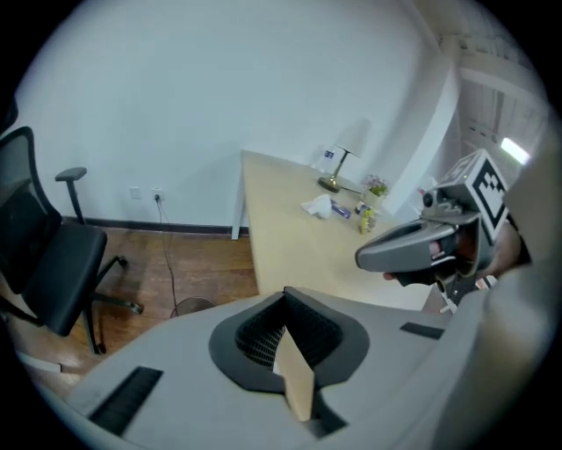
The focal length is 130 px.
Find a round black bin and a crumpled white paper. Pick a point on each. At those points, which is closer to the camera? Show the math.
Round black bin: pixel (194, 307), depth ≈ 63.7 cm
Crumpled white paper: pixel (318, 206), depth ≈ 34.4 cm
Comparison: 34.4 < 63.7
Answer: crumpled white paper
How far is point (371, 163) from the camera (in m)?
1.06
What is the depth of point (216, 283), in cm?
81.2
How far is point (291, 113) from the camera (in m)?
0.65
